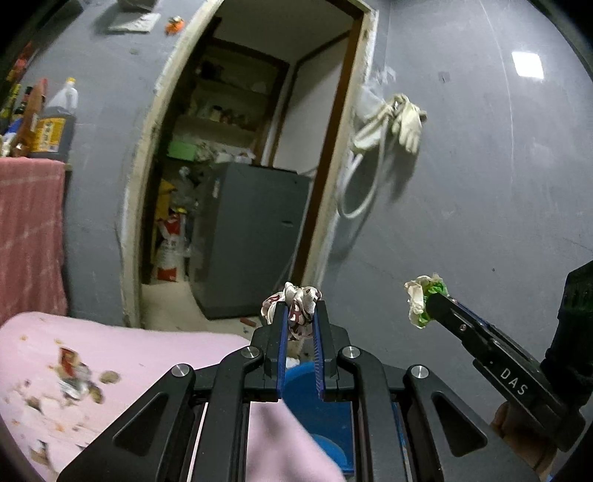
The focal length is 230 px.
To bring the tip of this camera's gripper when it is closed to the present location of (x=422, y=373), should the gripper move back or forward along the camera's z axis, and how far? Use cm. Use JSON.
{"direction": "back", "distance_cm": 7.2}

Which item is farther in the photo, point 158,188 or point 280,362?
point 158,188

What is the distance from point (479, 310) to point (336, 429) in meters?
0.512

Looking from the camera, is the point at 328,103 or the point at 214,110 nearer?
the point at 328,103

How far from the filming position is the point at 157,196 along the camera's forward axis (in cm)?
125.2

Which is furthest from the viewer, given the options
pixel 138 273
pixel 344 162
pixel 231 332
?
pixel 231 332

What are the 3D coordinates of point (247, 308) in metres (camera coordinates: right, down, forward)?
(-0.293, 0.336, 1.259)

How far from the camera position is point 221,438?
0.037 metres

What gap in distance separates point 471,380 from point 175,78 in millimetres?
1284

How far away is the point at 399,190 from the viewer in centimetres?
75.8

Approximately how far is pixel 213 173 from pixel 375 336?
3.702 feet

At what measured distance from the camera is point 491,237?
46.8cm

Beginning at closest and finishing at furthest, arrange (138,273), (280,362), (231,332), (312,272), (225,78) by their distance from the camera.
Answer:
(280,362), (138,273), (312,272), (231,332), (225,78)

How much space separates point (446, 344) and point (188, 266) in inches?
62.40

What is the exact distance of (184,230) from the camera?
4.827 feet

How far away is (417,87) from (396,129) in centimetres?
29.2

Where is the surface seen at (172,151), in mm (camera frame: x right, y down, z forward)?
(-928, -726, 1379)

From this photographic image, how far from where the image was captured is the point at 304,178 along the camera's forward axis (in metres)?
1.230

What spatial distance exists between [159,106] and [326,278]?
906 millimetres

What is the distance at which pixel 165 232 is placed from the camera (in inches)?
53.70

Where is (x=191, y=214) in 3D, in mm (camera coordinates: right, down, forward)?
(-769, -256, 1504)

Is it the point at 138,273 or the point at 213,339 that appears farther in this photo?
the point at 138,273

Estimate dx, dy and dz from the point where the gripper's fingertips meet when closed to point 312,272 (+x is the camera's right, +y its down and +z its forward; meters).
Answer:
(0.060, 0.059, 0.816)

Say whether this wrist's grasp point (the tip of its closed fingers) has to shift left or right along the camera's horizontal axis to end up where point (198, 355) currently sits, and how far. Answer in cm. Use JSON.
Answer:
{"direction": "left", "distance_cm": 13.9}

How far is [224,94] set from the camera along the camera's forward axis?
5.172 feet

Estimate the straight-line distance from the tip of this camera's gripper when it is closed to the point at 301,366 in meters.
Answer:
0.361

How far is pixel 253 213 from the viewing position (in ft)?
3.631
